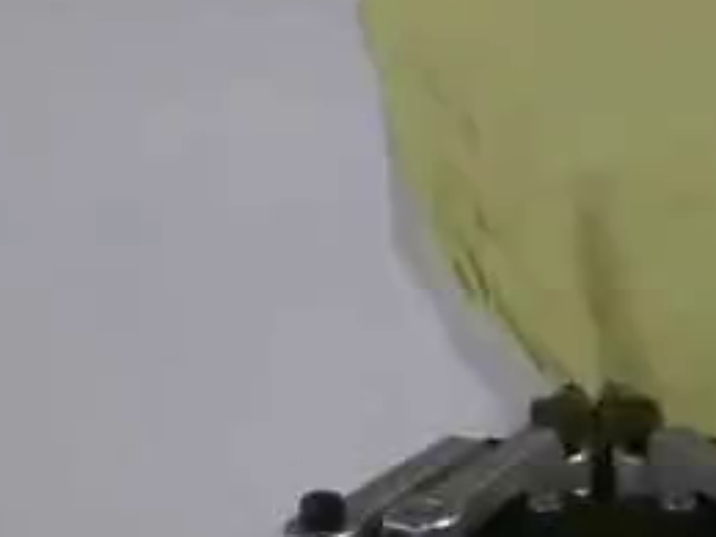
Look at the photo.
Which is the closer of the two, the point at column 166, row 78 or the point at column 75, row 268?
point at column 75, row 268

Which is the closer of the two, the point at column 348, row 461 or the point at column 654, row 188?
point at column 348, row 461

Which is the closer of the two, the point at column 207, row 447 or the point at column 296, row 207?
point at column 207, row 447

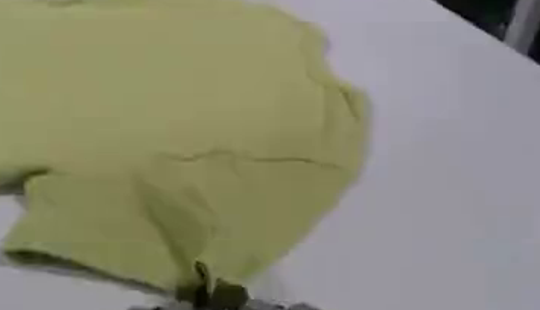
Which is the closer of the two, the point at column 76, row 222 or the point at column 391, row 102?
point at column 76, row 222

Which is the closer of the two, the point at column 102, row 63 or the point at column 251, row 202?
point at column 251, row 202

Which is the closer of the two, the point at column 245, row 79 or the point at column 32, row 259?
point at column 32, row 259

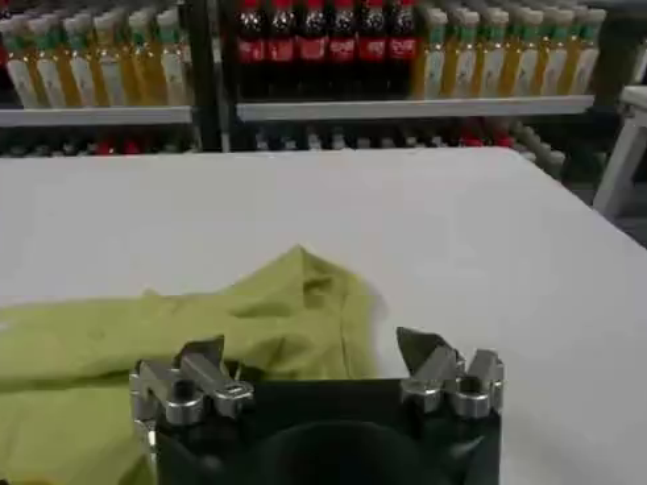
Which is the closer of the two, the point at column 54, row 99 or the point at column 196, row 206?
point at column 196, row 206

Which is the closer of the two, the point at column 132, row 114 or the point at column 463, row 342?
point at column 463, row 342

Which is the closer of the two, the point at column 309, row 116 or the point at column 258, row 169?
point at column 258, row 169

